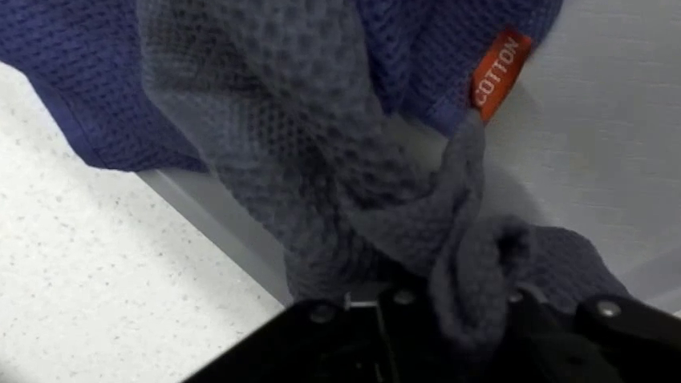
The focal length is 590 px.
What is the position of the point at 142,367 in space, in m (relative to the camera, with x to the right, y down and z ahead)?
(-0.127, 0.112, 0.366)

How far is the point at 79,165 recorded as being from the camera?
11.56 inches

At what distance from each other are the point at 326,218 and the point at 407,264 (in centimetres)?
2.5

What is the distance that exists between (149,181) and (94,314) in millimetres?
126

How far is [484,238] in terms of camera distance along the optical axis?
0.449 feet

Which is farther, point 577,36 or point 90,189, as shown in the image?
point 90,189

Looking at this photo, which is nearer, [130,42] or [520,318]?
[520,318]

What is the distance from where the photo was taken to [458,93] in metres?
0.240

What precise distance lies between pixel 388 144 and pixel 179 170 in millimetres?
152

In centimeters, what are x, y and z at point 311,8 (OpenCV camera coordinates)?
(-0.6, -4.1, 13.1)

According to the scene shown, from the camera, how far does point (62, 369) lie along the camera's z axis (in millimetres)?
378

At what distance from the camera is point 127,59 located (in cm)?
22.3

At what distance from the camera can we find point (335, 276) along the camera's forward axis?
0.525 feet

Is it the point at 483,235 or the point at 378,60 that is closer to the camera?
the point at 483,235

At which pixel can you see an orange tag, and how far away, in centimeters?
(501, 72), 22.9 centimeters

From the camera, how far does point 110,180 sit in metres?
0.295

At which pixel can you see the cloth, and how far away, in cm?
(257, 33), 13.1 cm

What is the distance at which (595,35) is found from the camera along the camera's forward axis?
0.225 metres

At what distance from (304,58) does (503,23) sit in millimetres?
113
